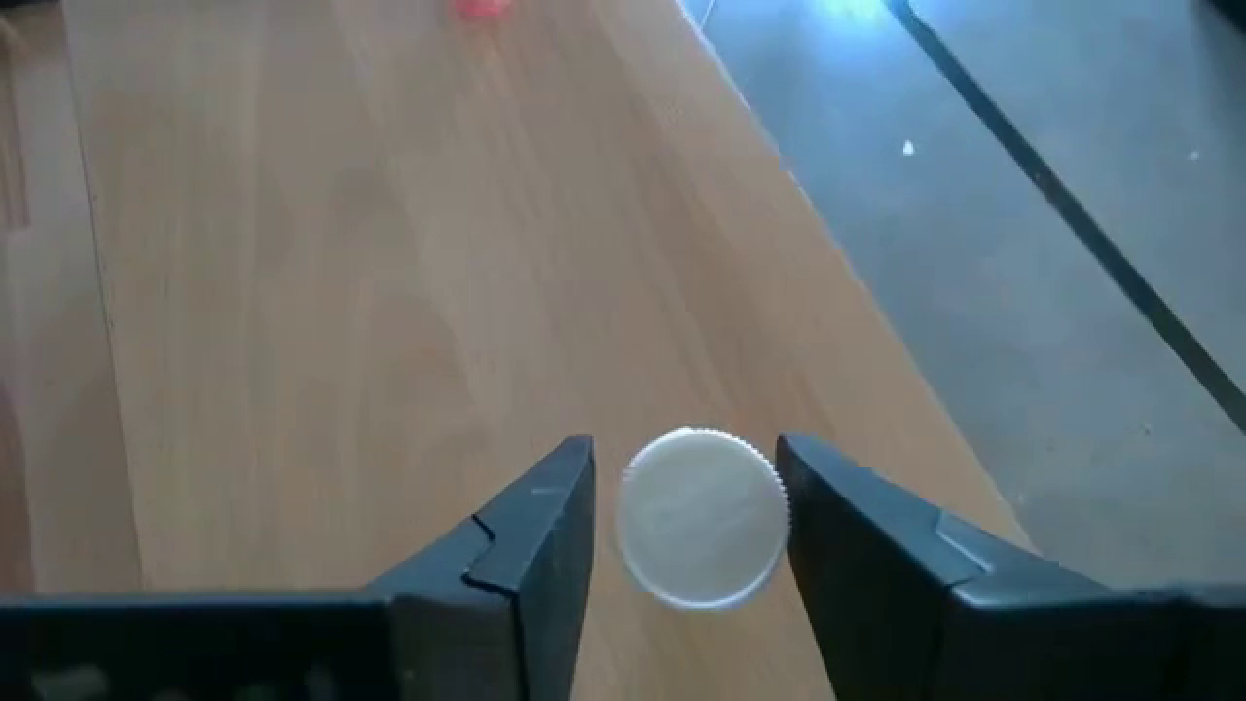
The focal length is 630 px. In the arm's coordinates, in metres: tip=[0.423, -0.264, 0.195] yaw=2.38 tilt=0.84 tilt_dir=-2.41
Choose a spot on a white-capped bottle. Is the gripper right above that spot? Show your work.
White-capped bottle: at (703, 515)
Going straight down, the gripper lands at: (696, 456)
Gap right in the image ≈ -0.002 m
Gap up in the image ≈ -0.013 m
Image right, in the arm's axes = (cos(yaw), sin(yaw)) = (cos(2.38), sin(2.38)) = (-0.724, 0.690)
Image up, in the arm's axes = (-sin(yaw), cos(yaw)) = (-0.690, -0.724)
Move = gap right * image right + gap up * image up = -0.002 * (-0.724, 0.690) + (-0.013) * (-0.690, -0.724) = (0.010, 0.008) m
Goal = tip + move = (0.423, -0.264) + (0.010, 0.008) = (0.433, -0.256) m
Distance to move = sqrt(0.010^2 + 0.008^2) = 0.013 m
Lined up (within 0.02 m)? 0.013 < 0.02, so yes
